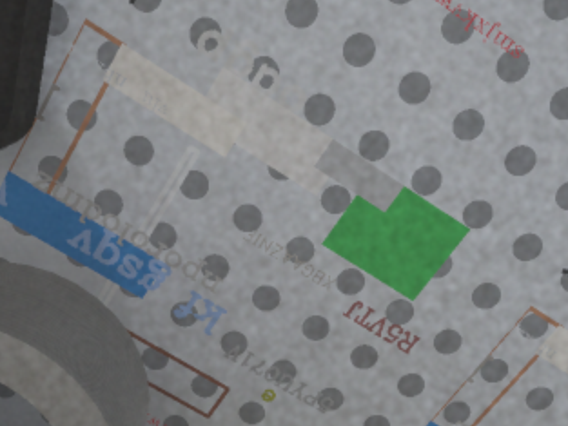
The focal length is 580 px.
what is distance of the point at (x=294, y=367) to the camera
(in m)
About 0.222 meters.
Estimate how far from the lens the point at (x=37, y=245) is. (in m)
About 0.206 meters.
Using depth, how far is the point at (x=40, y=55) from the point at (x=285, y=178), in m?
About 0.090 meters.
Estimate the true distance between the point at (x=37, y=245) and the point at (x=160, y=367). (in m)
About 0.065 meters.
